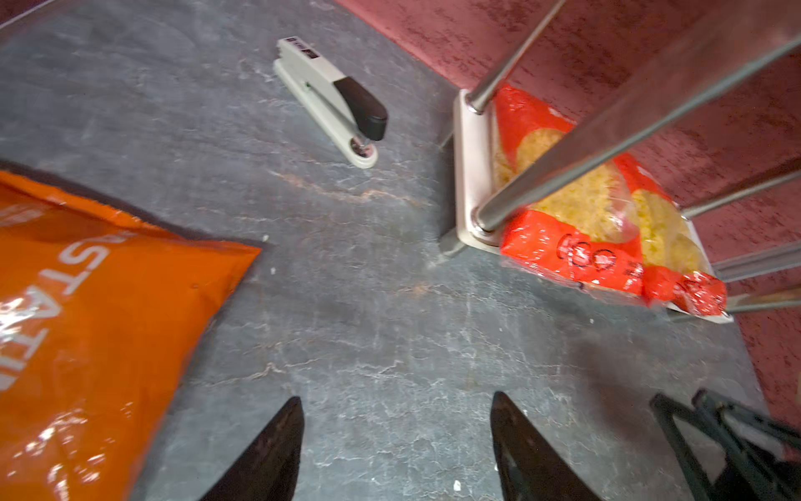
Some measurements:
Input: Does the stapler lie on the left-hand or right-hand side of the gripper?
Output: Left.
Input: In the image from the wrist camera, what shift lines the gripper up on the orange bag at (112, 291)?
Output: 15.2cm left, 0.1cm up.
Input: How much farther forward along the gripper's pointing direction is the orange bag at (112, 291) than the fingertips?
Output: ~6.6cm.
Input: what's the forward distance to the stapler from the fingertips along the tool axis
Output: ~25.8cm.
